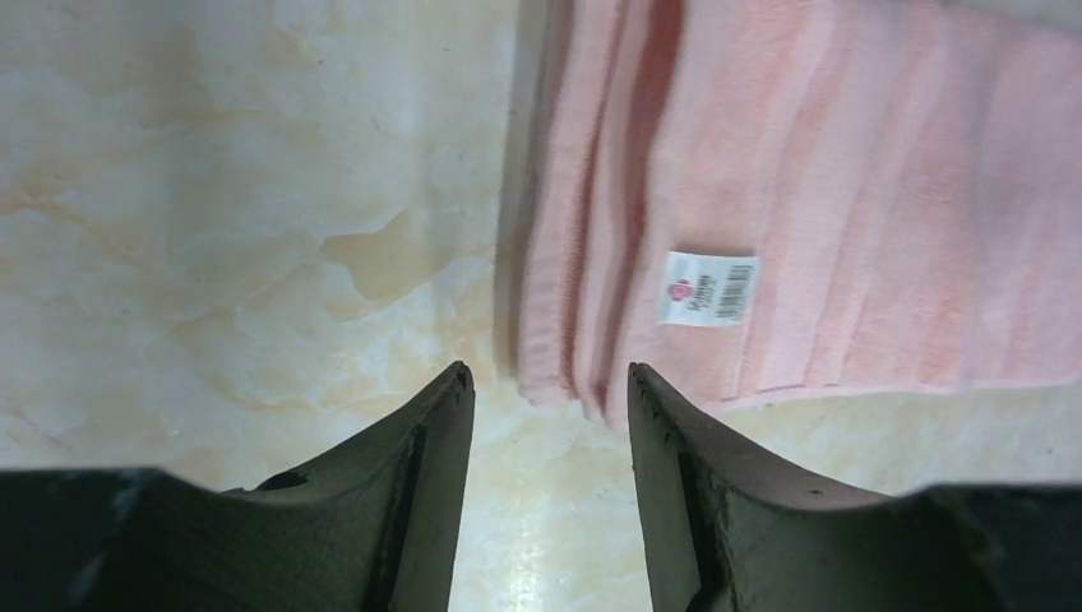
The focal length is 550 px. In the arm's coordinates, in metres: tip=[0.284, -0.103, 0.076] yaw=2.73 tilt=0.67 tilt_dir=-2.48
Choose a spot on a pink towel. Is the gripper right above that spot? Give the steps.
Pink towel: pixel (832, 137)
Where the gripper would land: (490, 311)
Offset right in the image ≈ 0.139 m
Offset up in the image ≈ 0.064 m
Image right, in the arm's axes = (cos(yaw), sin(yaw)) = (cos(2.73), sin(2.73)) = (-0.916, 0.400)
Image up, in the arm's axes = (-sin(yaw), cos(yaw)) = (-0.400, -0.916)
Move = offset right · image right + offset up · image up = 0.139 · (-0.916, 0.400) + 0.064 · (-0.400, -0.916) = (-0.153, -0.003) m
Target = tip + move = (0.284, -0.103) + (-0.153, -0.003) = (0.131, -0.106) m
Distance to move = √((-0.153)² + (-0.003)²) = 0.153 m
Lined up (within 0.02 m)? 0.153 ≥ 0.02, so no
